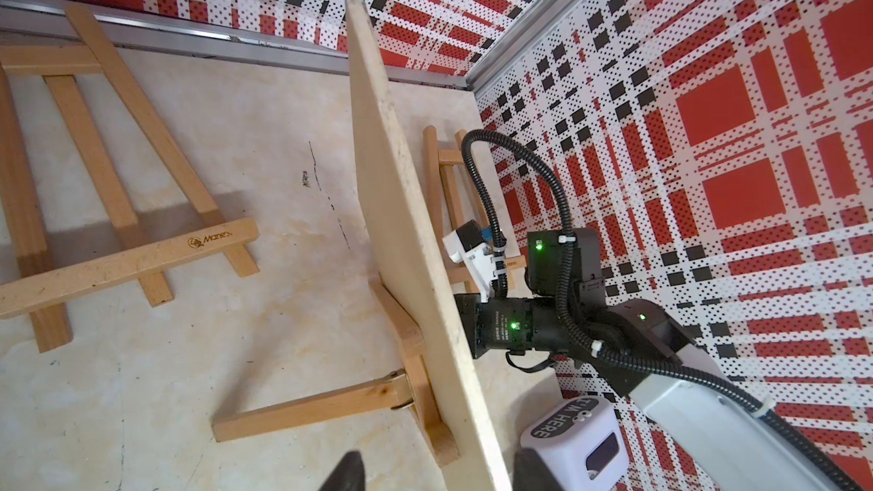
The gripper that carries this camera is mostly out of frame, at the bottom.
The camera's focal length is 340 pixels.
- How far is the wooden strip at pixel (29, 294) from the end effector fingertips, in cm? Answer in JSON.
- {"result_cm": 35.5}
